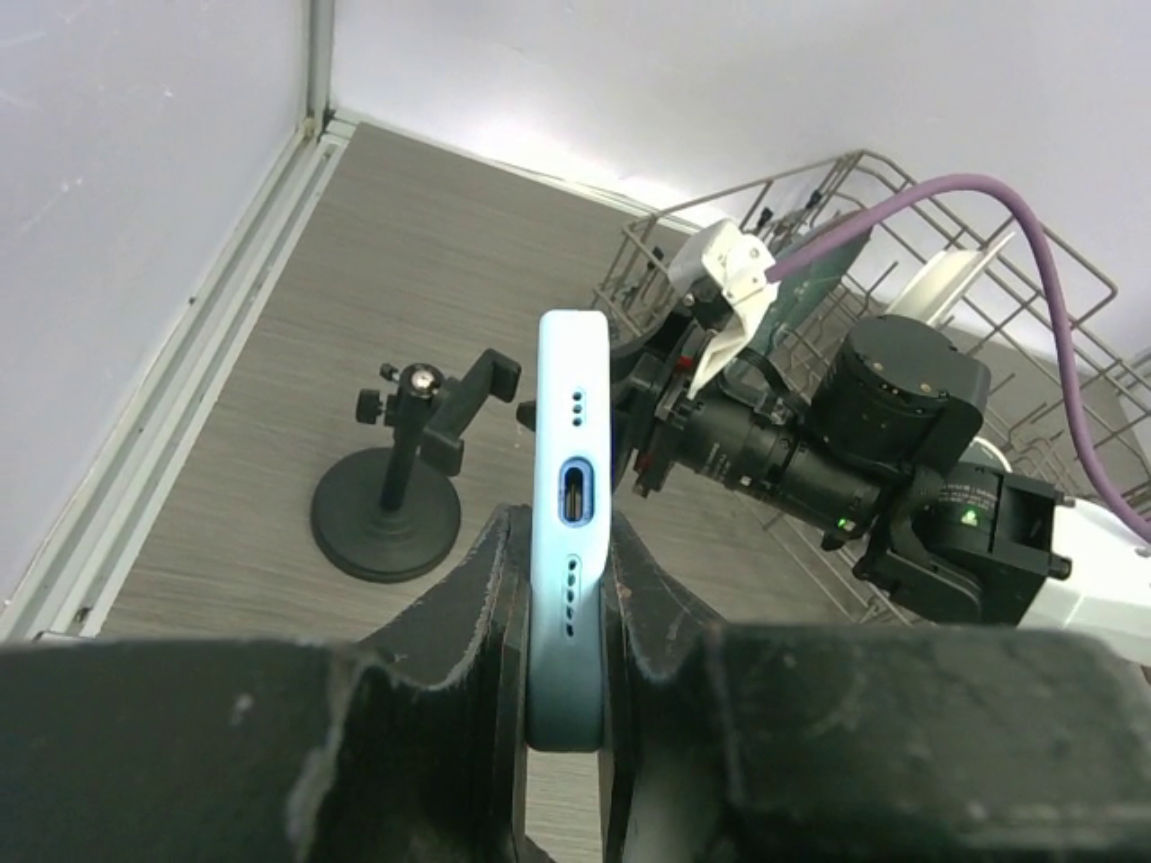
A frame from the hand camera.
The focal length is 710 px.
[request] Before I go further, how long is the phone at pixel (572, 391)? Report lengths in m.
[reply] 0.070m
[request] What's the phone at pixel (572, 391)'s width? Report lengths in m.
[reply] 0.011m
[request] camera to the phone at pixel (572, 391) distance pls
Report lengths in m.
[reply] 0.115m
